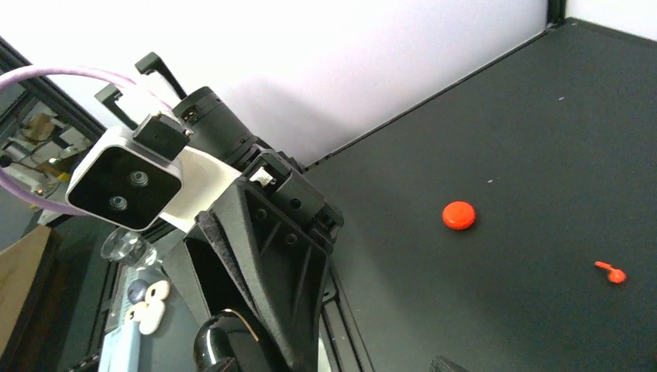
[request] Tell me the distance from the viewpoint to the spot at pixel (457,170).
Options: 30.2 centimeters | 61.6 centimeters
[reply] 61.6 centimeters
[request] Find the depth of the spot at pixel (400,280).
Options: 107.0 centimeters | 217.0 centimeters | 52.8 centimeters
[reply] 52.8 centimeters
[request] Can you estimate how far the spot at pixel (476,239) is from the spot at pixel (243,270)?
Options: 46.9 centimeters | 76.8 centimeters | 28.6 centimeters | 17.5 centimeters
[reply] 46.9 centimeters
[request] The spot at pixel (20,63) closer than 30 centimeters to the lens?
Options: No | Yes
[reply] No
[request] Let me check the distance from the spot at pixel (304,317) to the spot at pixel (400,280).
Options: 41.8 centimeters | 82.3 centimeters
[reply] 41.8 centimeters
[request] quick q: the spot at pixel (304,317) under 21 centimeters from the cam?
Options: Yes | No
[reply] Yes
